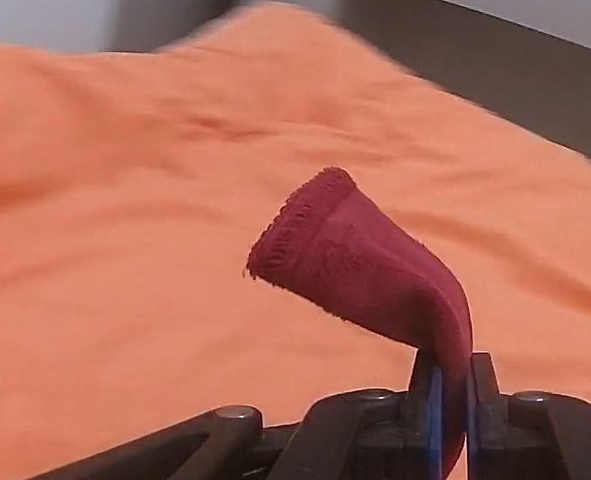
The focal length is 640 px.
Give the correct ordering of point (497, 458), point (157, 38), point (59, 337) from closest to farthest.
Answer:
1. point (497, 458)
2. point (59, 337)
3. point (157, 38)

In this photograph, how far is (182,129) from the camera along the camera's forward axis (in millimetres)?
816

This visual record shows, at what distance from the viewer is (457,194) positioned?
87.3 cm

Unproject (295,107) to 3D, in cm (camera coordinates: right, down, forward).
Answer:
(-0.4, -21.0, 102.1)

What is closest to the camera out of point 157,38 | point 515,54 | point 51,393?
point 51,393

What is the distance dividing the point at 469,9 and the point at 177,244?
1370mm

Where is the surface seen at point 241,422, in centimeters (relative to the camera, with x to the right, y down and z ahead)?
(-0.9, 2.8, 9.8)

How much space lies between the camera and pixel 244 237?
2.275ft

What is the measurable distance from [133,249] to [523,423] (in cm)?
54.4

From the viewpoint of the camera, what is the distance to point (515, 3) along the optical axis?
151.1 cm

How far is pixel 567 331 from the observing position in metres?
0.642

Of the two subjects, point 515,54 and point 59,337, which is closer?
point 59,337

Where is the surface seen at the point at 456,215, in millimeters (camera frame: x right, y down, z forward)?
(211, -33, 828)

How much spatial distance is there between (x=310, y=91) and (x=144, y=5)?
3.560ft

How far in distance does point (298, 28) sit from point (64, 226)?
2.194ft

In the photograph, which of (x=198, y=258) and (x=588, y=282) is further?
(x=588, y=282)

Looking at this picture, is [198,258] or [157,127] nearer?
[198,258]

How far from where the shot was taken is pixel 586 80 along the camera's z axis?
66.11 inches

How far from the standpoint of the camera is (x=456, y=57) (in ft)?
5.926

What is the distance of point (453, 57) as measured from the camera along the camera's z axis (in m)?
1.810

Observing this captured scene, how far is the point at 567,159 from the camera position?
3.081 ft

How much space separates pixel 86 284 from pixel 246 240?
0.669 feet

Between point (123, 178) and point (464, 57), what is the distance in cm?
135.7
